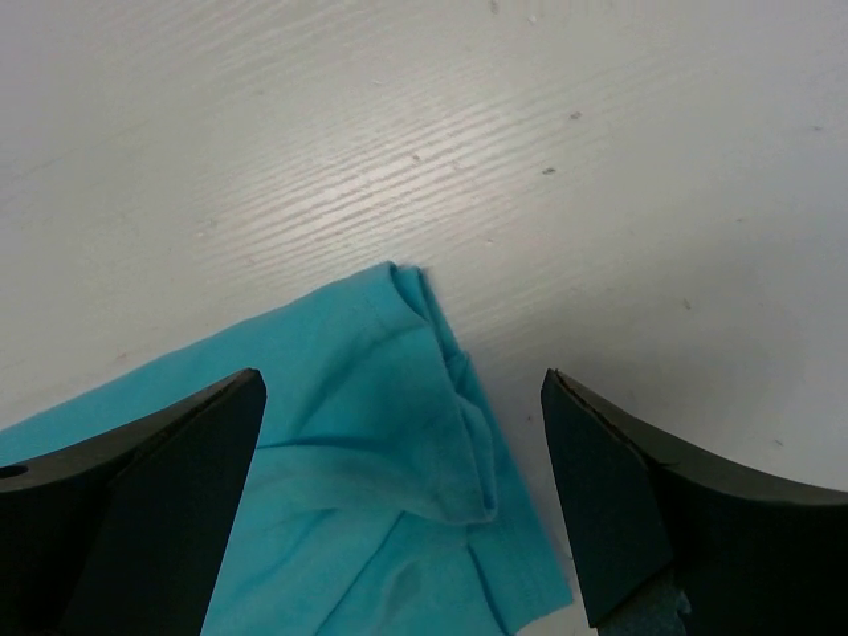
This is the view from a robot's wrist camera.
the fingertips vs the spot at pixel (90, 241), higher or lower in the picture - lower
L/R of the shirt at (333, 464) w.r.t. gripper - left
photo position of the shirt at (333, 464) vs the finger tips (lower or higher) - lower
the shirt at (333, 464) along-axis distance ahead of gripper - 0.013 meters
